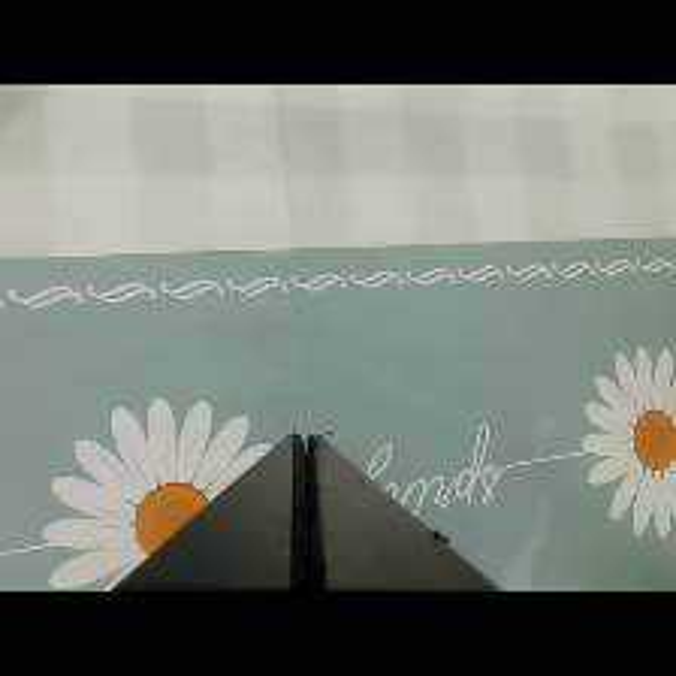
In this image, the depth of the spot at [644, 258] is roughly 48cm.
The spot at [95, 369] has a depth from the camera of 34cm.
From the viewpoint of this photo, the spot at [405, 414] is 40cm away.
